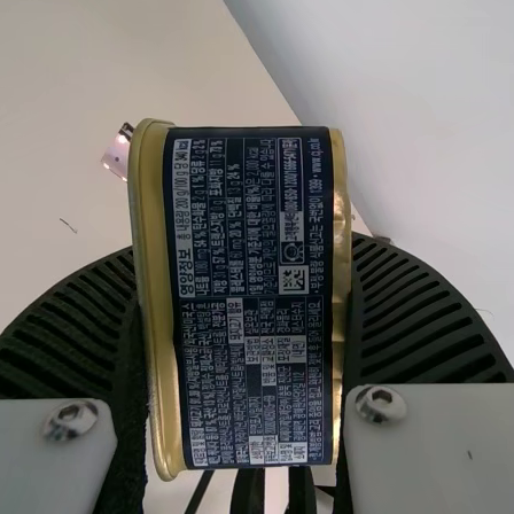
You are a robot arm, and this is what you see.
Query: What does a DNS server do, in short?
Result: Translates domain names to IP addresses
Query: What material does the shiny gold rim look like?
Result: Metal
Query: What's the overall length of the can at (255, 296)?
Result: Approximately 8.1 centimetres
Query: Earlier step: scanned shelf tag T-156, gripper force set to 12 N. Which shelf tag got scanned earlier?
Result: The scanned shelf tag was T-156.
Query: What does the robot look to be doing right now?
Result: It seems to be gripping a packaged food item between its two fingers, likely to pick it up or move it.
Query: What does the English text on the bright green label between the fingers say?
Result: The label there isn't green; it's dark navy or black, and its printing is mostly Korean.
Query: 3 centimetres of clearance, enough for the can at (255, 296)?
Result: No
